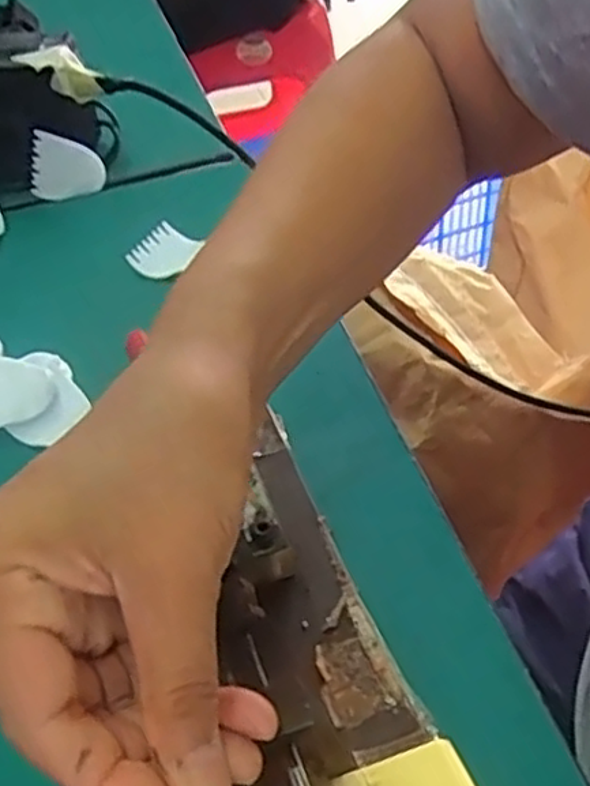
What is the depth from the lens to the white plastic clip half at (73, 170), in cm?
54.5
